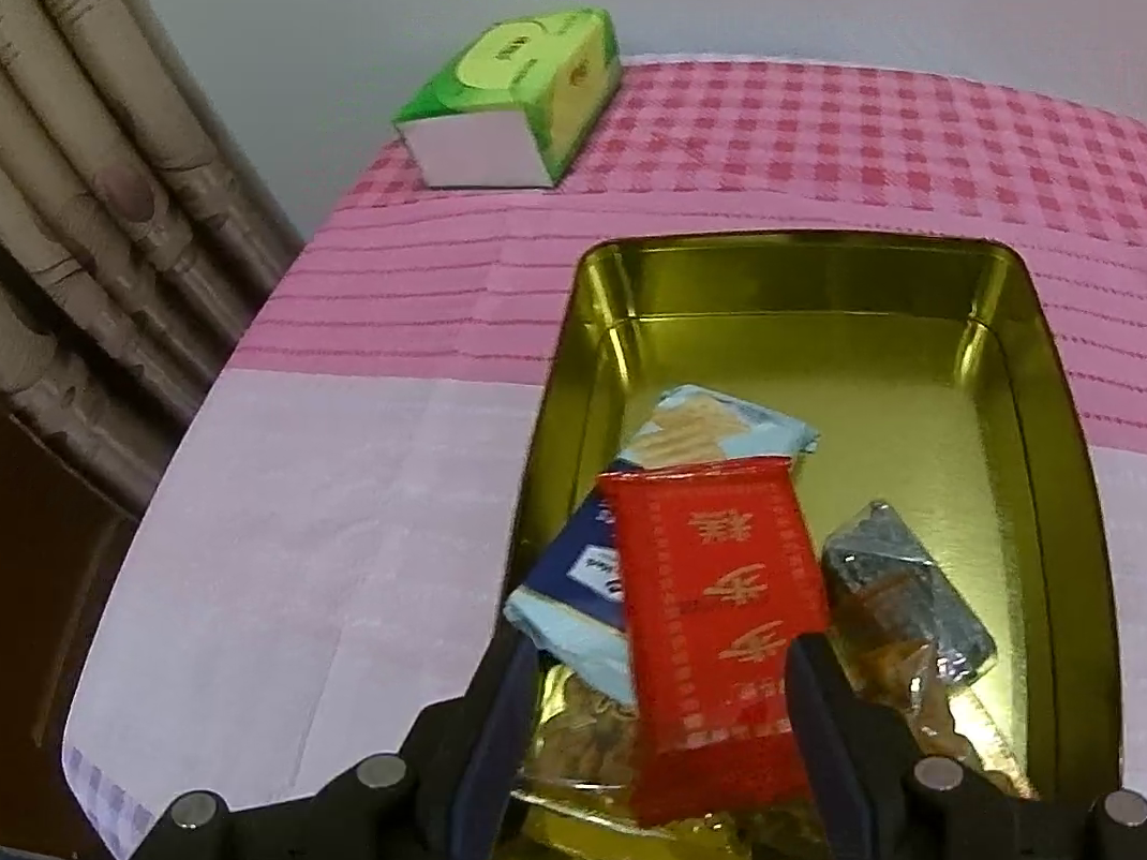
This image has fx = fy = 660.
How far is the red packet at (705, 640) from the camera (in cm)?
16.6
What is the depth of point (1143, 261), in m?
0.267
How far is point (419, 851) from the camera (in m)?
0.064
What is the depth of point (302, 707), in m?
0.225
